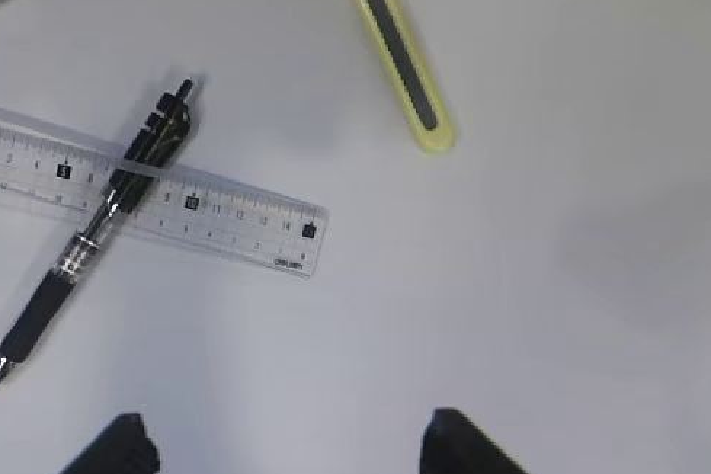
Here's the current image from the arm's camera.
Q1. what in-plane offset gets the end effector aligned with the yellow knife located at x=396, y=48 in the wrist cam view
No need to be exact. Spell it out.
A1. forty-nine millimetres right, forty millimetres up

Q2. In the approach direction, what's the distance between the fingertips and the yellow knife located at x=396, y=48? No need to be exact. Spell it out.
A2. one hundred ninety-eight millimetres

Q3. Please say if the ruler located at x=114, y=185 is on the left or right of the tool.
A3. left

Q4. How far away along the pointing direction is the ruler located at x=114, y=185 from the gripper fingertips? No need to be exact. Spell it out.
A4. one hundred seventy-three millimetres

